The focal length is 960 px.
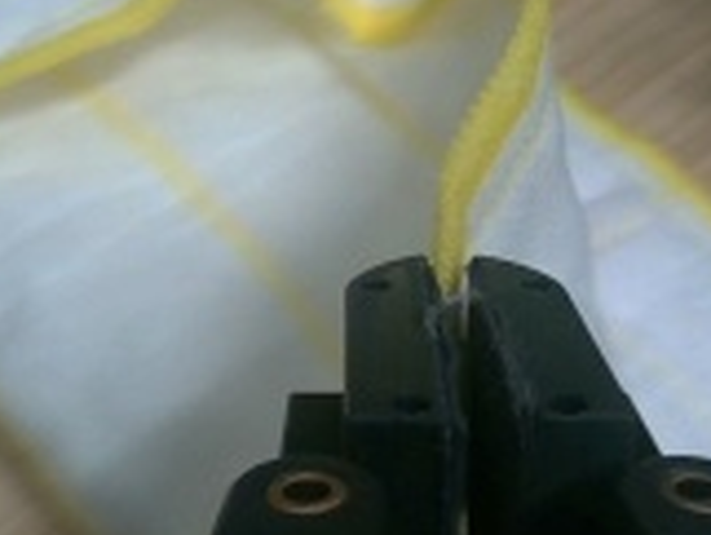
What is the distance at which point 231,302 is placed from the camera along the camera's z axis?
0.514ft

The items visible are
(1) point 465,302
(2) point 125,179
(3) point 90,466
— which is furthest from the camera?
(2) point 125,179

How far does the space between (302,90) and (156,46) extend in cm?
2.8

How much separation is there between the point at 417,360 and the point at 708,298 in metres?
0.111

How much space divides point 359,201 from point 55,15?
0.197 feet

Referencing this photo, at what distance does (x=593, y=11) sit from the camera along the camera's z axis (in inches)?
8.90

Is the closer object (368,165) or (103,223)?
(103,223)

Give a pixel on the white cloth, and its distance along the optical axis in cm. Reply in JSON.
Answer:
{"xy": [152, 179], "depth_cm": 16.3}

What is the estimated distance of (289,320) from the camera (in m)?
0.157

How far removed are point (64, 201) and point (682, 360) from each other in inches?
4.34

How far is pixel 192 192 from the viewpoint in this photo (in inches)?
6.47

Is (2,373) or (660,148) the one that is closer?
(2,373)

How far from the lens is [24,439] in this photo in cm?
13.8

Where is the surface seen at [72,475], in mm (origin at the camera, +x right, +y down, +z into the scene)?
(-40, 30, 136)

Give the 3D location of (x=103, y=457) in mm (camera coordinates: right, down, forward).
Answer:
(-37, 28, 138)

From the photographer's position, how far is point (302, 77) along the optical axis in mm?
187

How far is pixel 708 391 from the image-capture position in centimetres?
16.9

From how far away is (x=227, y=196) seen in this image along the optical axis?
167 mm
